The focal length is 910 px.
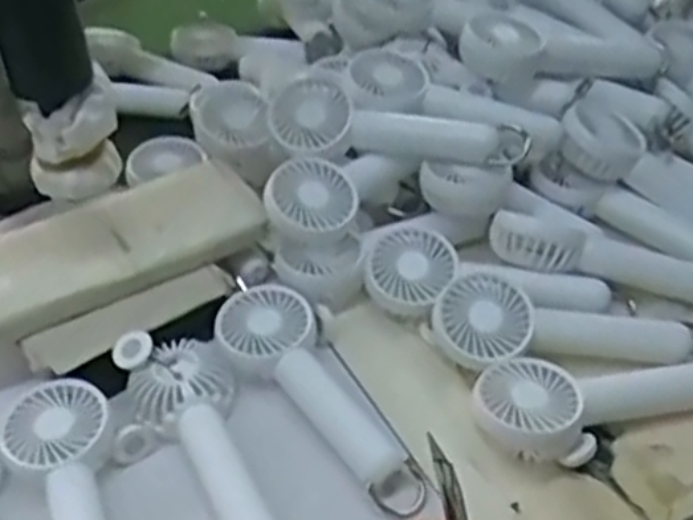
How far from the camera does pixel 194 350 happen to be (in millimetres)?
519

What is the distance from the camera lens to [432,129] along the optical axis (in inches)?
22.80

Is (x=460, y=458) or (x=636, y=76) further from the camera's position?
(x=636, y=76)

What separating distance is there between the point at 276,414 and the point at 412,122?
206mm

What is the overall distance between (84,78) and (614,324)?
326 mm

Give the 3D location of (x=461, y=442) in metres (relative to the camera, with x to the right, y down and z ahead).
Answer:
(0.063, 0.099, 0.493)

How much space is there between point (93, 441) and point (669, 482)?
0.986 ft

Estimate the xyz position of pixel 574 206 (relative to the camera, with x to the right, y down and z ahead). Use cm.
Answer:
(15.6, -3.7, 62.0)

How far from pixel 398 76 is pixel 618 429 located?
0.879 ft

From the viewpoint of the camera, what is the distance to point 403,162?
2.007 ft

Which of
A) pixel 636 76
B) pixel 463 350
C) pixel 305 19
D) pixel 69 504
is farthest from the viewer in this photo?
pixel 305 19

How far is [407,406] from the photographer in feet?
1.68

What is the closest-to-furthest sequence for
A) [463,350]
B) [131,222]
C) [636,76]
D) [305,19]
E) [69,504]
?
[69,504] → [463,350] → [131,222] → [636,76] → [305,19]

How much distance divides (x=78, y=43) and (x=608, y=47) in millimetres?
393

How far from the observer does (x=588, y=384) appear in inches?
19.26

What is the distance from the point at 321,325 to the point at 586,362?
0.16 meters

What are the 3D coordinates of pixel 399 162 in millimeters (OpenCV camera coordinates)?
(36, -66, 612)

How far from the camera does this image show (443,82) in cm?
62.7

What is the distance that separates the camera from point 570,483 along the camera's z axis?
0.47 m

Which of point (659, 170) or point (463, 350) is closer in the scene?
point (463, 350)

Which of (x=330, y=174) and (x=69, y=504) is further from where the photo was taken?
(x=330, y=174)

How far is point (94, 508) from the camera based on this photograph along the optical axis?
1.490 ft

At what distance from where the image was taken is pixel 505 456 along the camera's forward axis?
0.48 m
